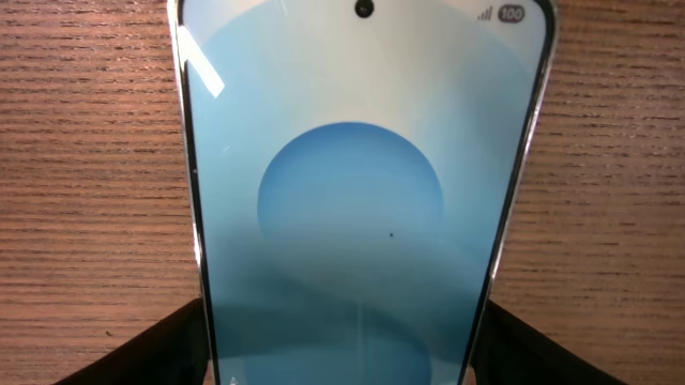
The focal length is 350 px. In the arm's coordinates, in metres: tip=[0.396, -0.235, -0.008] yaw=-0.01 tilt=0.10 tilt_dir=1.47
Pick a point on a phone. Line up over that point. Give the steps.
Phone: at (360, 101)
Spot straight below the gripper: (339, 316)
Offset right in the image ≈ 0.004 m
Offset up in the image ≈ 0.057 m
Image right, in the arm's axes = (cos(yaw), sin(yaw)) = (cos(-0.01), sin(-0.01)) = (1.000, -0.010)
Image up, in the arm's axes = (-sin(yaw), cos(yaw)) = (0.010, 1.000)
Move = offset right * image right + offset up * image up = 0.004 * (1.000, -0.010) + 0.057 * (0.010, 1.000) = (0.005, 0.057) m
Goal = tip + move = (0.396, -0.235) + (0.005, 0.057) = (0.401, -0.178) m
Distance to move = sqrt(0.005^2 + 0.057^2) = 0.057 m
Lined up before the move (within 0.02 m)? 0.057 >= 0.02, so no
